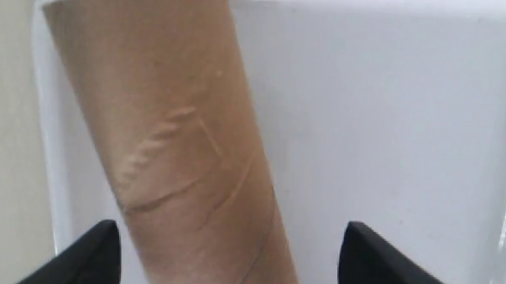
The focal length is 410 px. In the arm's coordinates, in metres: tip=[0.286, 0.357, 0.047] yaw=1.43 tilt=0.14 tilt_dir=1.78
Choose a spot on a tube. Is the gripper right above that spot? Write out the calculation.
Tube: at (187, 167)
Where the gripper would land: (216, 181)
Offset right in the image: about -0.014 m
Offset up in the image: about 0.026 m
Image right, in the arm's axes = (cos(yaw), sin(yaw)) = (cos(1.43), sin(1.43)) = (0.140, 0.990)
Image up, in the arm's axes = (-sin(yaw), cos(yaw)) = (-0.990, 0.140)
Move = offset right * image right + offset up * image up = -0.014 * (0.140, 0.990) + 0.026 * (-0.990, 0.140) = (-0.028, -0.010) m
New position = tip + move = (0.286, 0.357) + (-0.028, -0.010) = (0.258, 0.347) m
Length of the move = sqrt((-0.028)^2 + (-0.010)^2) = 0.030 m
Lined up (within 0.02 m)? 0.030 >= 0.02, so no
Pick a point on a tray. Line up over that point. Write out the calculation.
Tray: at (381, 125)
Where the gripper would land: (216, 181)
Offset right in the image: about 0.067 m
Offset up in the image: about 0.023 m
Image right, in the arm's axes = (cos(yaw), sin(yaw)) = (cos(1.43), sin(1.43)) = (0.140, 0.990)
Image up, in the arm's axes = (-sin(yaw), cos(yaw)) = (-0.990, 0.140)
Move = offset right * image right + offset up * image up = 0.067 * (0.140, 0.990) + 0.023 * (-0.990, 0.140) = (-0.013, 0.070) m
New position = tip + move = (0.286, 0.357) + (-0.013, 0.070) = (0.273, 0.427) m
Length of the move = sqrt((-0.013)^2 + 0.070^2) = 0.071 m
Lined up before the move (within 0.02 m)? 0.071 >= 0.02, so no
